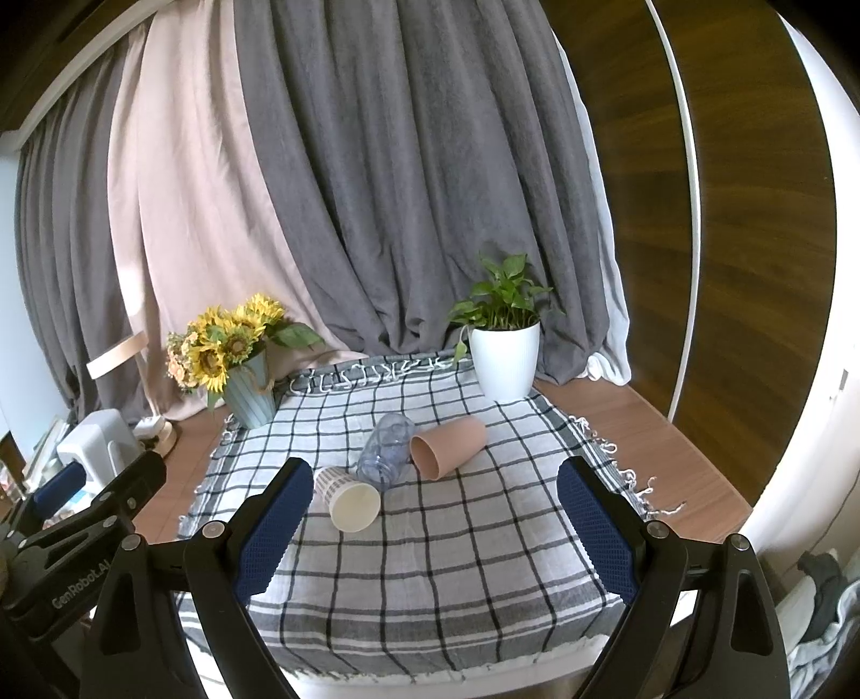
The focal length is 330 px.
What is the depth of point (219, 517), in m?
0.424
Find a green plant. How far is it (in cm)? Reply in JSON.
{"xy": [503, 301], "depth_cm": 59.7}
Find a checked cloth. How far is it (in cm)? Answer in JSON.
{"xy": [473, 569], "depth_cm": 33.7}
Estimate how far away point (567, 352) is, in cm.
66.4
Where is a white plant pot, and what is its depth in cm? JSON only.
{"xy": [503, 355], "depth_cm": 59.4}
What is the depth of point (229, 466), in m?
0.544
